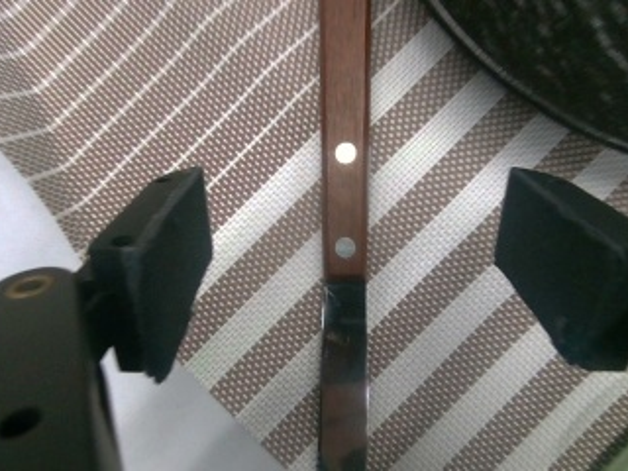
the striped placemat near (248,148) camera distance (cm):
13.6
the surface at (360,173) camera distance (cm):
12.5
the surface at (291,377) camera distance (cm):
13.2
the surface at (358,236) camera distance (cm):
12.5
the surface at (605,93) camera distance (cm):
11.2
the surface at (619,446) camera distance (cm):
12.4
